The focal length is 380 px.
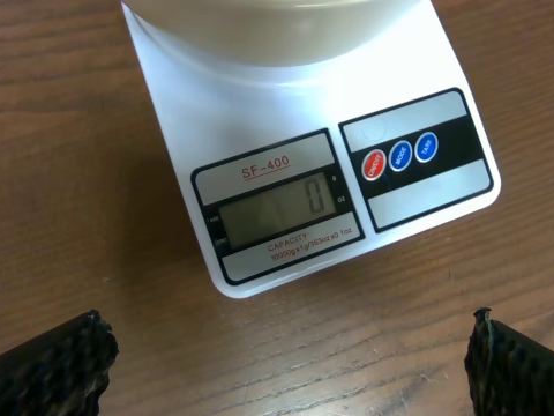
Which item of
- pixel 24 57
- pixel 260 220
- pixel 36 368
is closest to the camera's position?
pixel 36 368

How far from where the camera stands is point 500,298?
18.7 centimetres

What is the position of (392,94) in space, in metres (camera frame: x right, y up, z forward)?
(0.056, 0.055, 0.179)

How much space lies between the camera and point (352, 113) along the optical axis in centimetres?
17.6

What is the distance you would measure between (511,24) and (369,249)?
0.166 meters

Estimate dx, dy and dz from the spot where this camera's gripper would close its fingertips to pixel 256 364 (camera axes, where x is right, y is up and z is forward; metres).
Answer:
(-0.013, -0.040, 0.081)

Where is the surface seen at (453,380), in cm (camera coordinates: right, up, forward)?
(8.7, -8.5, 17.9)

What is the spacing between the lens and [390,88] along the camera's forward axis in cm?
17.9

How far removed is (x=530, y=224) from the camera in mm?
194

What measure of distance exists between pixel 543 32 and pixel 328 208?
0.582ft

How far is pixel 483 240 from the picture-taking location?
0.192m

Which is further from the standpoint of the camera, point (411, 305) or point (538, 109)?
point (538, 109)

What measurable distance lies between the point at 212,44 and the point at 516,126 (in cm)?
17.0

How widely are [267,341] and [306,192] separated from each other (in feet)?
0.240

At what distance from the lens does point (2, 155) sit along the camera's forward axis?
7.41 inches

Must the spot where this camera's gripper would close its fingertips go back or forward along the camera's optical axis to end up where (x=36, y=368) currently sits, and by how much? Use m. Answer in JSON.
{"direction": "back", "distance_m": 0.023}

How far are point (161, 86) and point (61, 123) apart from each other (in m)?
0.061

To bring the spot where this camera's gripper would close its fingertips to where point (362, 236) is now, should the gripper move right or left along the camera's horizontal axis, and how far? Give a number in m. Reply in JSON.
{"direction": "right", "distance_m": 0.037}

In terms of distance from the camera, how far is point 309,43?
0.156m

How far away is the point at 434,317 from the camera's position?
0.603ft

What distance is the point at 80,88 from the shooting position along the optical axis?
0.196 metres

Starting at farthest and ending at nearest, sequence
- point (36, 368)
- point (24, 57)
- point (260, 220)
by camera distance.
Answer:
point (24, 57), point (260, 220), point (36, 368)

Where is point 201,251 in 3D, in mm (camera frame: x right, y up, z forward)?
(-33, -19, 168)

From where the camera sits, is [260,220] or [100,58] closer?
[260,220]

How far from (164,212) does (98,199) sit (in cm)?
3.2

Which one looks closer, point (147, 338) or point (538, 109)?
point (147, 338)

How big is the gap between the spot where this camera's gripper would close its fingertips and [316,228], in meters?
0.083
